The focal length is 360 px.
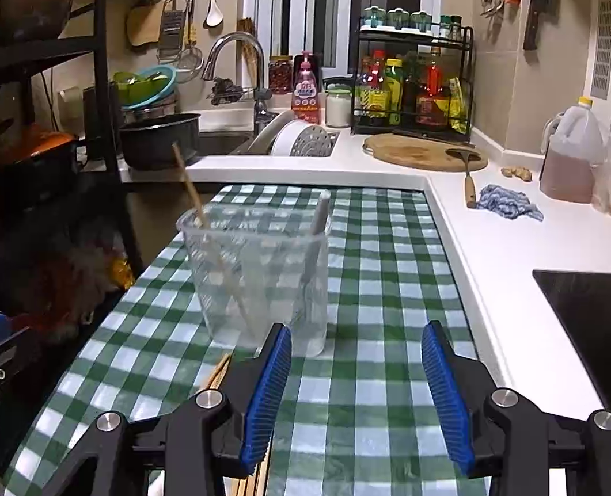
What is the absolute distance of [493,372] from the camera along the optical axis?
0.295 meters

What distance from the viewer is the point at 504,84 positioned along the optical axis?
756 mm

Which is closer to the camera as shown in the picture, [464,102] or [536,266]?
[536,266]

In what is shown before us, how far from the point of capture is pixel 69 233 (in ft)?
2.856

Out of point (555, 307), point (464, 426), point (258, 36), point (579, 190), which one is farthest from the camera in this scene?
point (258, 36)

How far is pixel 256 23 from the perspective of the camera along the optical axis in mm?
1247

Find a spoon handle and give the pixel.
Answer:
(319,215)

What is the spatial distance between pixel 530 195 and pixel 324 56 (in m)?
0.995

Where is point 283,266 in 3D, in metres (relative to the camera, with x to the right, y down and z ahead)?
(-0.021, 0.018, 0.335)

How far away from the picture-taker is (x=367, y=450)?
0.278 meters

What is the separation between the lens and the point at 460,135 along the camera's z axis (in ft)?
3.476

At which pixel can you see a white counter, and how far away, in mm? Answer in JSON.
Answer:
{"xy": [528, 238], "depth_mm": 496}

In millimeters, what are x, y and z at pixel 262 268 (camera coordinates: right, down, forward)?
(-41, 20, 341)

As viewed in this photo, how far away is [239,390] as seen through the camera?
0.282 feet

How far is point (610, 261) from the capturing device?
0.422 m

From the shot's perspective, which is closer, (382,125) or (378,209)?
(378,209)

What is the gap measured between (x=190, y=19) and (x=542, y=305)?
149.0cm

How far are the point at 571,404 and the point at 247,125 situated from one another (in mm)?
1342

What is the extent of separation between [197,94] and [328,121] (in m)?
0.565

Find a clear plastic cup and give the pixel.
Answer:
(258, 273)
